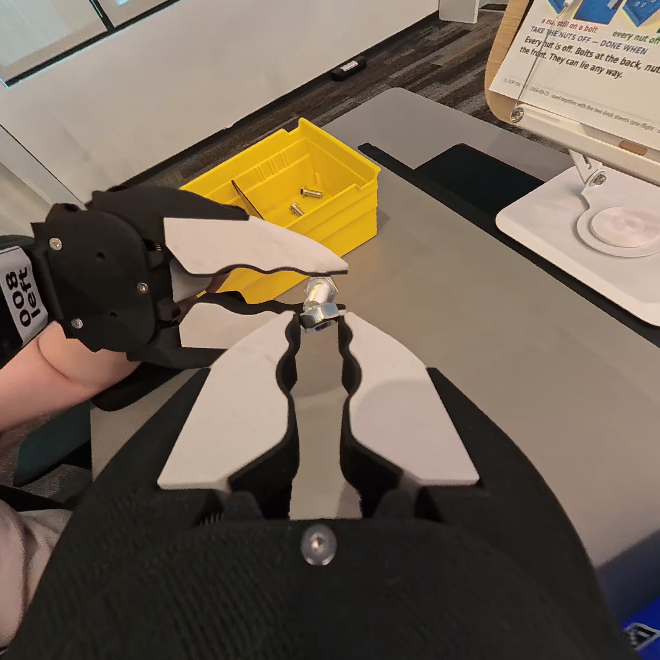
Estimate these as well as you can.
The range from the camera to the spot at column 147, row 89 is 2076mm.
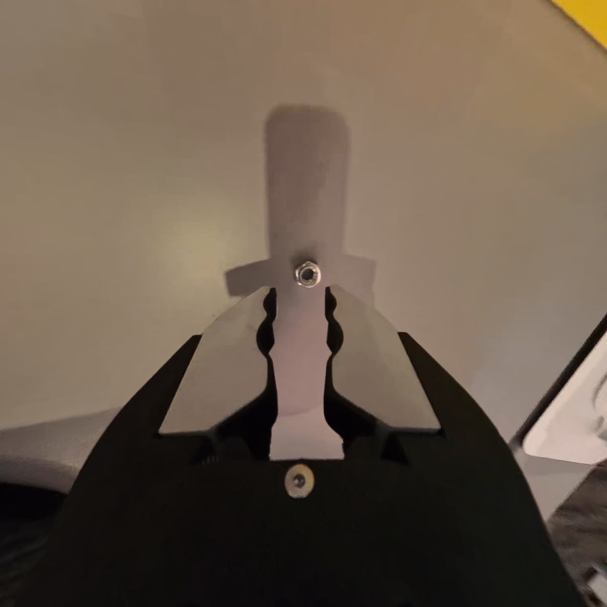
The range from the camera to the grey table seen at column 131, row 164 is 134mm.
